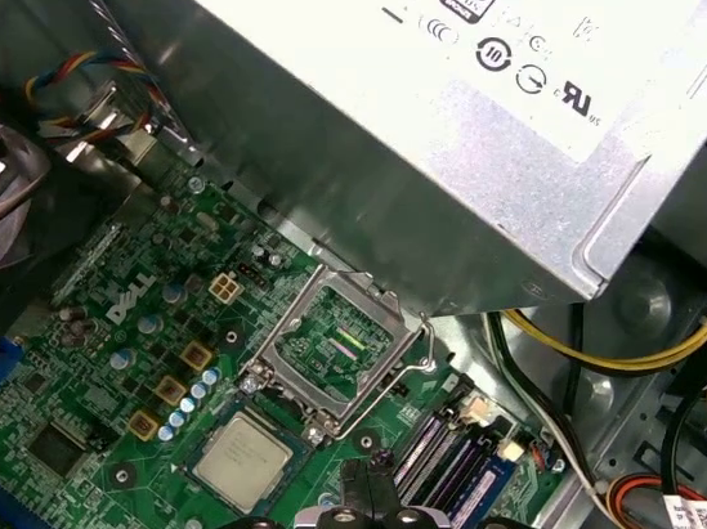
As seen in the photo, which lies farther from the camera: pixel 554,210 or pixel 169,167?
pixel 169,167
Could you check which is nearer to the camera, pixel 188,301 or pixel 26,10?
pixel 26,10
how far pixel 511,512 from pixel 188,301
Report lengths in cm.
17.1
What's the depth of pixel 336,398 in this frame? Report lengths in cm.
22.2
Camera-to-pixel 511,512 range? Report lengths in cm.
22.3
How far does pixel 142,143 lie from the point of view of this shot? Report lengths in cm.
20.3
